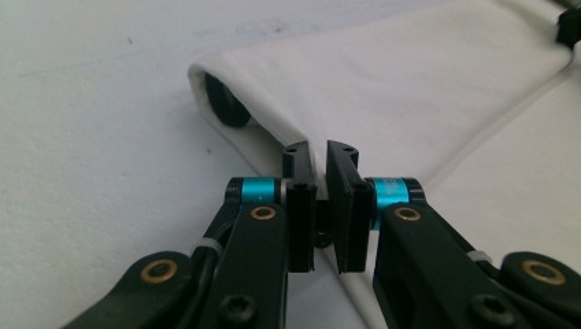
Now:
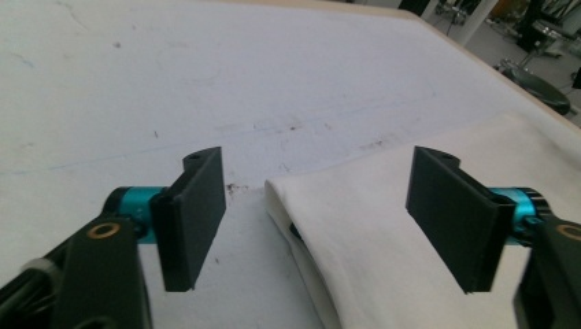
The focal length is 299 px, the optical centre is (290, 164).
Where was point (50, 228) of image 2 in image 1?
[30, 129]
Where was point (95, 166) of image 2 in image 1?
[68, 72]
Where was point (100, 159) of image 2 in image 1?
[73, 66]
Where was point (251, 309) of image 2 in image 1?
hidden
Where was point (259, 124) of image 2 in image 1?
[241, 27]
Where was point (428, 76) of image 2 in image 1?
out of view
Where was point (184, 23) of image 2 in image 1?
out of view
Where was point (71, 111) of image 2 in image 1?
[33, 22]
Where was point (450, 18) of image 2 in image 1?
out of view
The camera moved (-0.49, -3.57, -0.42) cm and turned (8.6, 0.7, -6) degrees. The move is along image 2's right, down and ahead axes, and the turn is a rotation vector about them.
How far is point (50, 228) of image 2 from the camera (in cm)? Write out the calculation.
In image 1: (30, 129)
Lens distortion: small
Without the rotation = (30, 129) rotated by (-8.6, -0.7, 6) degrees = (30, 147)
Shift in y = 147 - 228 = -81 px
Pixels from centre = 147 - 164 = -17 px
Depth = (focal length * move down - pixels from centre * move ahead) / shift = (299 * (-3.57) - (-17) * (-0.42)) / (-81) = (-1067.43 - 7.14) / (-81) = -1074.57 / (-81) = 13.3 cm
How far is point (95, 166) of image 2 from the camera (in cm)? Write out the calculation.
In image 1: (68, 72)
Lens distortion: small
Without the rotation = (68, 72) rotated by (-8.6, -0.7, 6) degrees = (79, 97)
Shift in y = 97 - 166 = -69 px
Pixels from centre = 97 - 164 = -67 px
Depth = (focal length * move down - pixels from centre * move ahead) / shift = (299 * (-3.57) - (-67) * (-0.42)) / (-69) = (-1067.43 - 28.14) / (-69) = -1095.57 / (-69) = 15.9 cm
